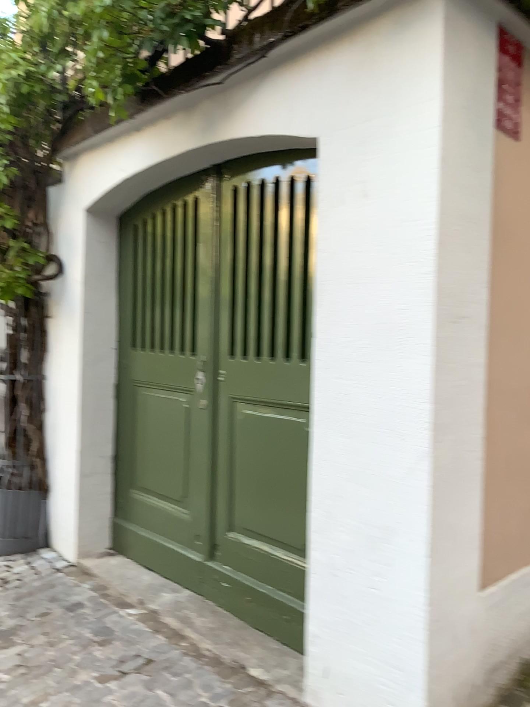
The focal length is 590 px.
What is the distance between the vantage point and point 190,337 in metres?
2.78

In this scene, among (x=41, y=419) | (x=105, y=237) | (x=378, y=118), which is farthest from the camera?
(x=41, y=419)

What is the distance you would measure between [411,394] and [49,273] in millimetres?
2483

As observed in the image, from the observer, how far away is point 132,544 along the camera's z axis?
10.2ft

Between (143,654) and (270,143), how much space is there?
1943mm

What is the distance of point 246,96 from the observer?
2.18m

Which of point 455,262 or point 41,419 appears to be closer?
point 455,262

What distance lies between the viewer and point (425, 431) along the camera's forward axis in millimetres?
1570

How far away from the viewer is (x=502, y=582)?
1.77 m

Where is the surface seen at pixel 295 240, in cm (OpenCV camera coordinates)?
(12, -40, 226)

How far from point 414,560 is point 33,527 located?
8.10ft

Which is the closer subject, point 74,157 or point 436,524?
point 436,524

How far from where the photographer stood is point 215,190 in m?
2.63

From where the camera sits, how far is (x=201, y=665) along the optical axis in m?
2.12

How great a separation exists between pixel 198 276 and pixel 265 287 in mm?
460

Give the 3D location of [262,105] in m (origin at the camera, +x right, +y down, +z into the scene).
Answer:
(-0.01, -0.86, 2.12)

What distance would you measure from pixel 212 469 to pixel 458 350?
4.62ft

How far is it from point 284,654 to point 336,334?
1212 mm

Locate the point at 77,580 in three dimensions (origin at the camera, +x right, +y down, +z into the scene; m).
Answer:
(-0.92, 1.15, 2.91)

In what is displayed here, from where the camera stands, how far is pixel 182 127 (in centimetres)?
251

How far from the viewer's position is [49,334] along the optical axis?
11.2 ft

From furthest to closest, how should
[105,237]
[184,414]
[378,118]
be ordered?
1. [105,237]
2. [184,414]
3. [378,118]

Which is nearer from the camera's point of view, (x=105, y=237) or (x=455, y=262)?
(x=455, y=262)
